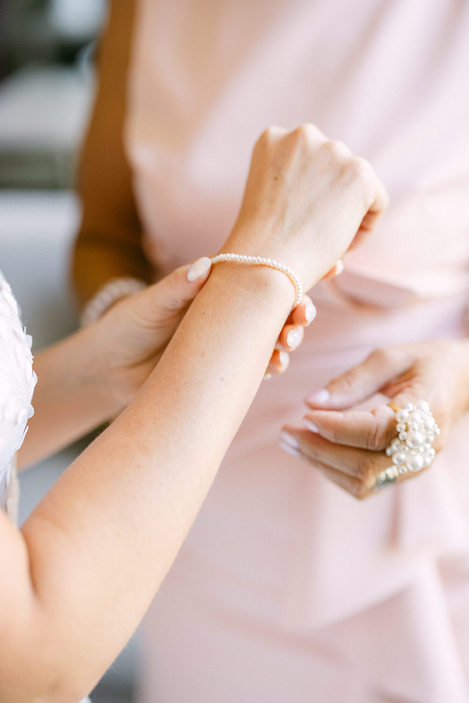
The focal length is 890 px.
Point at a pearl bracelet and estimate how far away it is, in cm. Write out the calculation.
Position in the image: (265, 263)
Endpoints: (219, 254), (302, 286)
Apparent span = √((302 - 219)² + (286 - 254)²) = 89 px
True span ≈ 5.6 cm
Depth = focal length · true span / apparent span = 890 · 5.6 / 89 = 56.0 cm
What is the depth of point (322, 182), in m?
0.58
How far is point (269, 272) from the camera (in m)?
0.55
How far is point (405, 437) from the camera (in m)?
0.59
